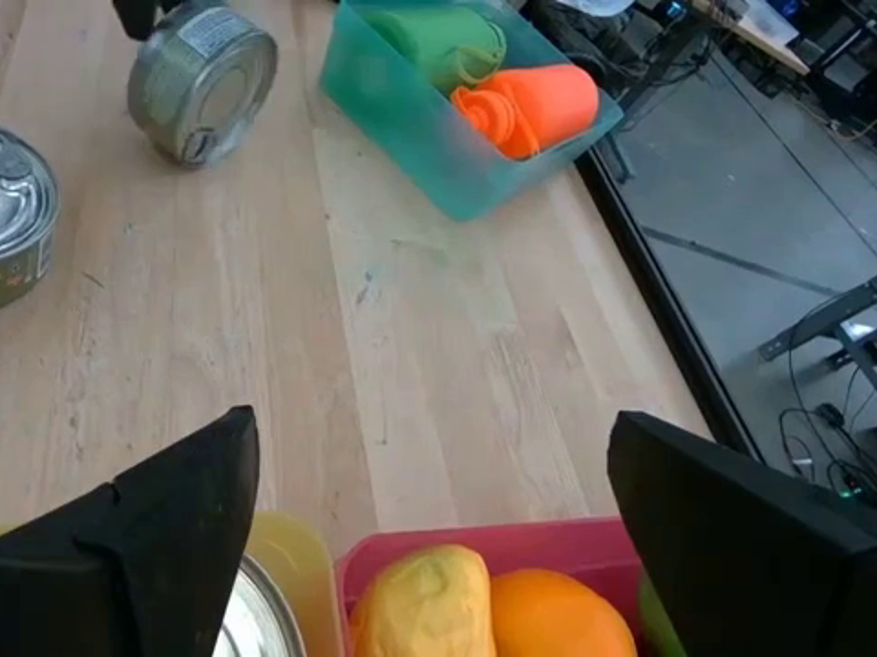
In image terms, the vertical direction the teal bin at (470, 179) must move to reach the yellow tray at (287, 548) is down.
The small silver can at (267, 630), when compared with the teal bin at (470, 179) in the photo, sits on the left.
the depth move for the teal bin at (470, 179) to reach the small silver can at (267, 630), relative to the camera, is closer
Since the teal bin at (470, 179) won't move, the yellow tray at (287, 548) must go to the right in the image to meet it.
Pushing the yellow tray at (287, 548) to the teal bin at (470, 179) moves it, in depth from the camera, farther
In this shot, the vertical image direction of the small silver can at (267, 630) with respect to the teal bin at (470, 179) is down.
